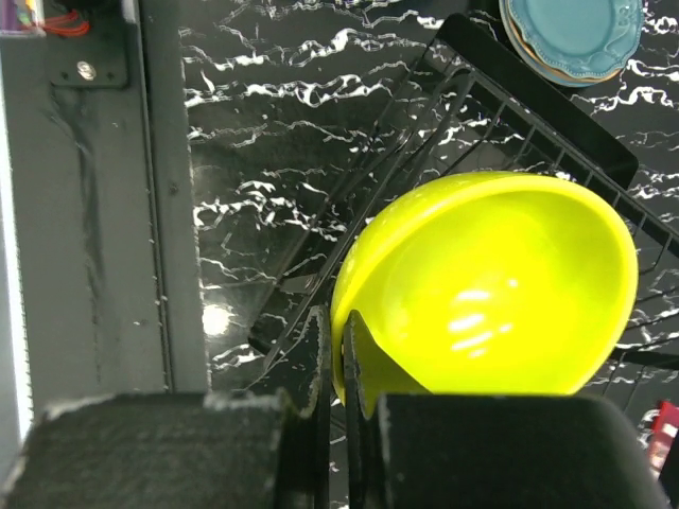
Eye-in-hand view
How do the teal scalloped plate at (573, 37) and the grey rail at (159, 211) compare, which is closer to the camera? The grey rail is the nearer one.
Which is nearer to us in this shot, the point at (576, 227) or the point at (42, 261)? That's the point at (576, 227).
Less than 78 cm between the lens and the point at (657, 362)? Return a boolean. True
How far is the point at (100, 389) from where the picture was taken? Around 39.6 cm.
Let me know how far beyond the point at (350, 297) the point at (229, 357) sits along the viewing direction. Approximately 30.7 cm.
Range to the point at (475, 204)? Looks like 15.8 cm.
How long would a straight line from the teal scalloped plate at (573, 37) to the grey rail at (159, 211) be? Estimated: 54.0 cm.
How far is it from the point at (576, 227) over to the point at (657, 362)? approx 25.1 cm
